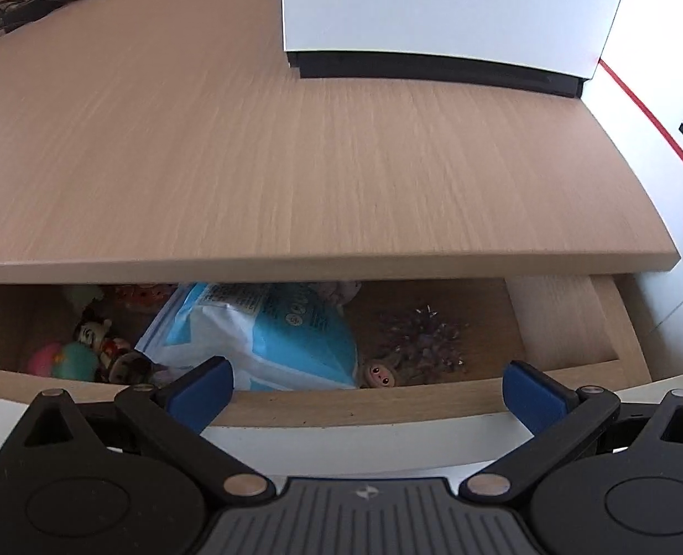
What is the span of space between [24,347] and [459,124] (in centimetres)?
33.6

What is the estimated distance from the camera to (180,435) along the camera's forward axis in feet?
0.24

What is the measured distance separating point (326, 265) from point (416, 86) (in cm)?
14.6

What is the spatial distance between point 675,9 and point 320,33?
205 mm

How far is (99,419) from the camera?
0.261ft

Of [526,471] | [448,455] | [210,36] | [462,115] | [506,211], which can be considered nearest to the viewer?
[526,471]

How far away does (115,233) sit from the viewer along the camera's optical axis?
160mm

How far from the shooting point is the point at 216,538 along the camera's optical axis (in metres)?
0.05

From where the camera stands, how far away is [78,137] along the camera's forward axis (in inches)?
8.20

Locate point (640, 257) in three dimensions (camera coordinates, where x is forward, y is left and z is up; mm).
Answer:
(165, -141, 10)

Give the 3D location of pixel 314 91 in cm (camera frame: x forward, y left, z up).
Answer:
(22.7, 1.6, 10.6)

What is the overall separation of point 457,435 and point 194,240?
0.12 m

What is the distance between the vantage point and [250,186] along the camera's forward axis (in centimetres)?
17.7

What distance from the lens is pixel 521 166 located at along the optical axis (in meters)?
0.19

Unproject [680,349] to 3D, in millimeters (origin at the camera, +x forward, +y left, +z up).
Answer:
(168, -178, -38)

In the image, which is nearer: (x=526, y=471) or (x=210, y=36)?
(x=526, y=471)

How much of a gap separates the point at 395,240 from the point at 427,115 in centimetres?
9.7

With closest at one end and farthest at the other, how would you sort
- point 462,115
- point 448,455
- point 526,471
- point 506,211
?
1. point 526,471
2. point 448,455
3. point 506,211
4. point 462,115

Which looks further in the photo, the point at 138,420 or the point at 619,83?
the point at 619,83

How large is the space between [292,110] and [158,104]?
0.09 m

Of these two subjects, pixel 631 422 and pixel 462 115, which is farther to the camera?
pixel 462 115

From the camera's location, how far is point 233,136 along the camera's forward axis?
201 mm

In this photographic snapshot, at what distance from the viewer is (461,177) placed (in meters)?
0.19
